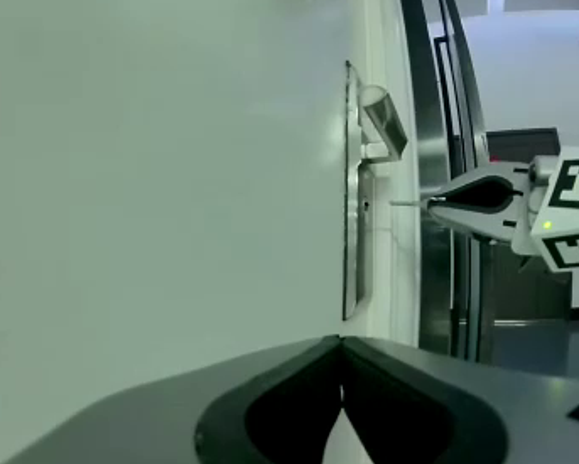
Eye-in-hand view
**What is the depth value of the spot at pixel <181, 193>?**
128 mm.

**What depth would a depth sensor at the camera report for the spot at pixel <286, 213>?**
199 mm.

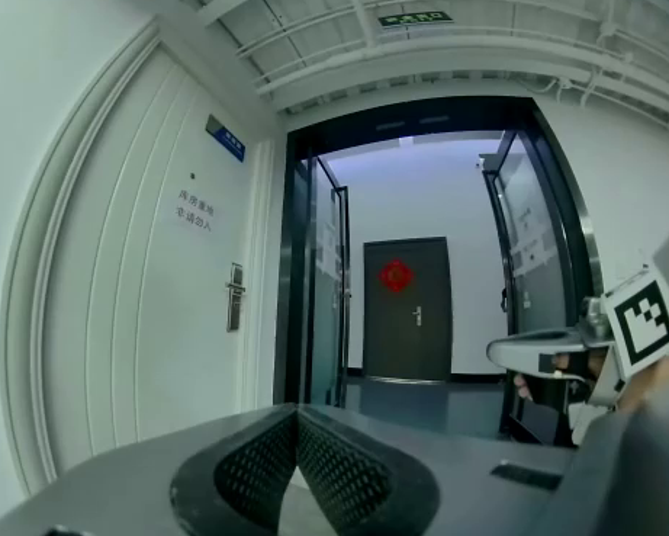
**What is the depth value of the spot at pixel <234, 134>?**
1063 mm.

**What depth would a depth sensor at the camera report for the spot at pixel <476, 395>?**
2717 mm.

